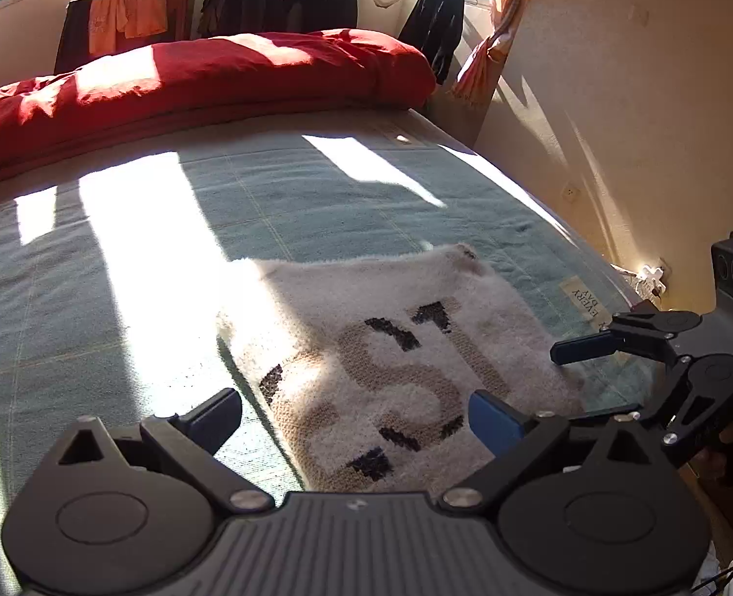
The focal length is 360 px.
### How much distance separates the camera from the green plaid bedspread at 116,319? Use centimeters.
29 centimeters

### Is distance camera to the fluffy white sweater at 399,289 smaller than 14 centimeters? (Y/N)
N

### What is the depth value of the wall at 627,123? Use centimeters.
115 centimeters

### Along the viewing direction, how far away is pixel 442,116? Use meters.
2.07 meters

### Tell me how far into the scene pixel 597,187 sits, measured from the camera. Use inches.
54 inches

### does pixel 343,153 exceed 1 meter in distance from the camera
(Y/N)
N

